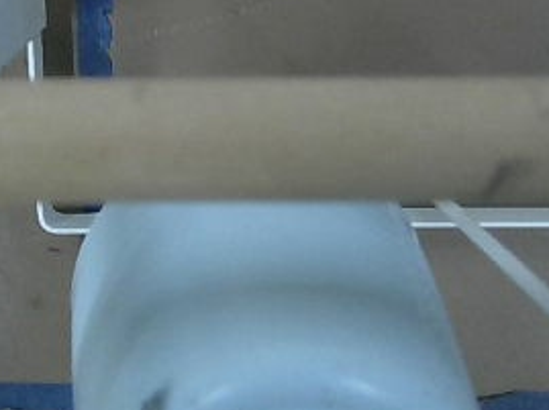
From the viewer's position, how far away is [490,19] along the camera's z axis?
0.27 m

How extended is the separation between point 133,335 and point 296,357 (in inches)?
1.01

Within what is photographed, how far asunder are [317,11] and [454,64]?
4.2 cm

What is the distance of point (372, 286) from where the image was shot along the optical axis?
0.460 feet

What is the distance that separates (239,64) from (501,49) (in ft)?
0.24

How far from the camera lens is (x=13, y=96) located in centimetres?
9.4

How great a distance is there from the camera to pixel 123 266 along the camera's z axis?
0.16 metres

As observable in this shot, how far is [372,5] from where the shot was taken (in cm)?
26.6

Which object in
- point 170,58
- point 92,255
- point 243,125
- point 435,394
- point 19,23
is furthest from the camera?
point 170,58

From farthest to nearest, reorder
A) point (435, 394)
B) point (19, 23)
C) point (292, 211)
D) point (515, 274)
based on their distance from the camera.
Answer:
point (515, 274), point (19, 23), point (292, 211), point (435, 394)

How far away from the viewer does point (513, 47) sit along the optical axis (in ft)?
0.90

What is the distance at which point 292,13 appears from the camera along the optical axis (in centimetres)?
26.4

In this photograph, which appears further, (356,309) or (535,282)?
(535,282)

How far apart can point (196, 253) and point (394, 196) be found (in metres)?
0.05

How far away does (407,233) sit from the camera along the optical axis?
0.17 m

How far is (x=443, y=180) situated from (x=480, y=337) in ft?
0.69

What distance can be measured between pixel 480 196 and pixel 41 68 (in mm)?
183

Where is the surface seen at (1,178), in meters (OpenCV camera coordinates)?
(-0.027, -0.003, 0.093)

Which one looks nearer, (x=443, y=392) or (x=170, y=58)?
(x=443, y=392)

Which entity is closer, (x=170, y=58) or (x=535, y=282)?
(x=170, y=58)

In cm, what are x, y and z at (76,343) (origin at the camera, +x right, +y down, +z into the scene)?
(-3.3, 2.3, 16.0)

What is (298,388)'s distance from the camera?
0.399 ft

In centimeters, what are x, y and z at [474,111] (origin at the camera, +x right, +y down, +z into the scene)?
(2.0, -0.9, 9.6)
